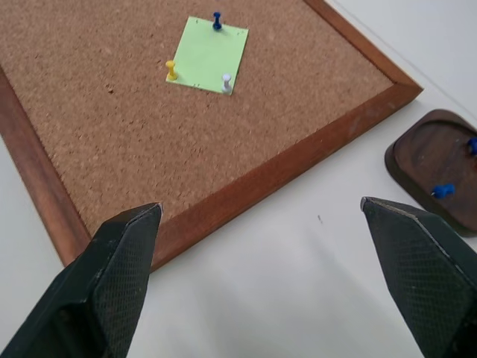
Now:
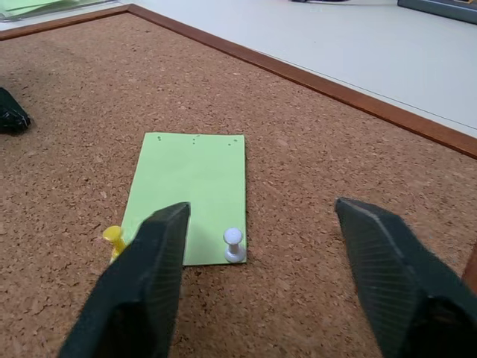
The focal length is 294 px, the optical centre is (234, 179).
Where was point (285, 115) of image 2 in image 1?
[280, 19]
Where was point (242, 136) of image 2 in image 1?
[247, 30]
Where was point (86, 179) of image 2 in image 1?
[152, 34]
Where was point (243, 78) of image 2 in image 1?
out of view
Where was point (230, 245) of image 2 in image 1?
[224, 82]
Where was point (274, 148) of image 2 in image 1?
[265, 39]
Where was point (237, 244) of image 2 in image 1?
[228, 81]
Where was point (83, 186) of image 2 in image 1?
[150, 38]
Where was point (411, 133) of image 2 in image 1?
[355, 50]
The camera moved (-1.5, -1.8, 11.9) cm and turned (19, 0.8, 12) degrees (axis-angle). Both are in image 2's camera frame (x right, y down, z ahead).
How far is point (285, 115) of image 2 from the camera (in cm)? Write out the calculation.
In image 1: (280, 19)
Lens distortion: small
With the camera's turn undone = (280, 19) rotated by (-19, -0.8, -12) degrees = (250, 124)
Parallax in x = 250 − 285 = -35 px
Pixels from centre = 250 − 234 = 16 px
Depth = (focal length × move right − pixels from centre × move ahead) / parallax = (294 × (-1.5) − 16 × 11.9) / (-35) = (-441 − 190.4) / (-35) = -631.4 / (-35) = 18.0 cm
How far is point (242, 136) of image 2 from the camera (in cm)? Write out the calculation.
In image 1: (247, 30)
Lens distortion: small
With the camera's turn undone = (247, 30) rotated by (-19, -0.8, -12) degrees = (223, 139)
Parallax in x = 223 − 242 = -19 px
Pixels from centre = 223 − 234 = -11 px
Depth = (focal length × move right − pixels from centre × move ahead) / parallax = (294 × (-1.5) − (-11) × 11.9) / (-19) = (-441 − (-130.9)) / (-19) = -310.1 / (-19) = 16.3 cm
